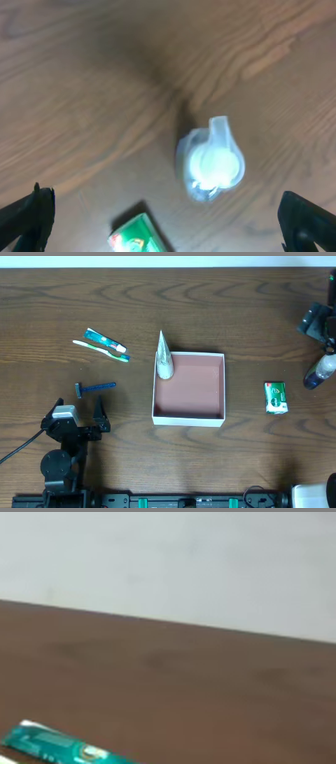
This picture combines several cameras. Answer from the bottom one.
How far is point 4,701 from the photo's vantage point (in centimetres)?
42.5

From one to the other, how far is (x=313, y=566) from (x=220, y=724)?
9.50 inches

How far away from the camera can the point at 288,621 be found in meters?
0.64

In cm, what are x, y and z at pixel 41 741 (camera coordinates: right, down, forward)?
(-8.8, 7.2, 36.7)

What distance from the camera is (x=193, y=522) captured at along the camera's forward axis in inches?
23.14

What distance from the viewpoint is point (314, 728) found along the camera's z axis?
47.9 cm

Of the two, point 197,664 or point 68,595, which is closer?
point 197,664

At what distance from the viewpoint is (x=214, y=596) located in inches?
24.52

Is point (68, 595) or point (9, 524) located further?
point (68, 595)

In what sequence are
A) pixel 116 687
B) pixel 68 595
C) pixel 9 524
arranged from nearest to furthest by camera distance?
pixel 116 687 < pixel 9 524 < pixel 68 595

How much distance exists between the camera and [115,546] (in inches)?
23.28

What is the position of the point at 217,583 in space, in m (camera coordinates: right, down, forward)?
(0.051, -0.057, 0.616)

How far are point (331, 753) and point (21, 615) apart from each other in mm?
336

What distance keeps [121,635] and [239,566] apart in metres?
0.15

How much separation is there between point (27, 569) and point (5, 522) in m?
0.05

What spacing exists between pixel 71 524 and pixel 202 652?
19.0 cm

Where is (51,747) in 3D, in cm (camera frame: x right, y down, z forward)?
(-8.0, 7.5, 36.2)

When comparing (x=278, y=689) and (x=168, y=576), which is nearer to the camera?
(x=278, y=689)

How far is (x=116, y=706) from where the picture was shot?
0.45m

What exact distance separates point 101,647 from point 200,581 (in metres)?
0.14

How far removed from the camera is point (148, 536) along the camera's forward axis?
1.935ft

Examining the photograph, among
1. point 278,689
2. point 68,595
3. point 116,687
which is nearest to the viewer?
point 116,687

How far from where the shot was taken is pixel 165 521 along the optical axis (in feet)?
1.92
